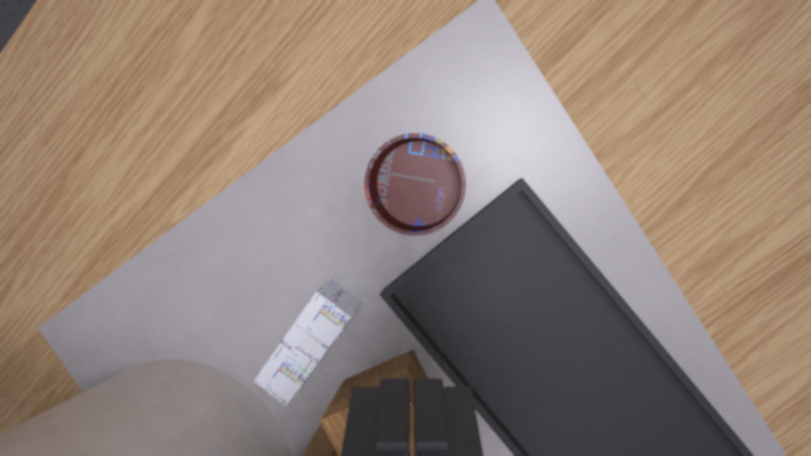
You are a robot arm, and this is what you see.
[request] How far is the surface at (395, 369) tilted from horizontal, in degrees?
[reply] 90
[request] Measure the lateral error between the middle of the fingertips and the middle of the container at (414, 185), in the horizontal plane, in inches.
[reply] 2
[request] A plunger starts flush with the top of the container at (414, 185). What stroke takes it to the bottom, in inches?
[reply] 1
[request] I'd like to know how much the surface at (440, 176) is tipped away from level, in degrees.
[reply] 0
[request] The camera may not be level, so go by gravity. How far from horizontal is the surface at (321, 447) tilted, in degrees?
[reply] 90
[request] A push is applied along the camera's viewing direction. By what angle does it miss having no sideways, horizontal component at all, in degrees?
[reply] 11
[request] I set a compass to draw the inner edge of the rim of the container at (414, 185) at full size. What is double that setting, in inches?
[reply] 2
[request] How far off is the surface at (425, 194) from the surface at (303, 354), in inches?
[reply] 5
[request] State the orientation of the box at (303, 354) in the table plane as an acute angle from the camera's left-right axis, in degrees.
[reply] 54
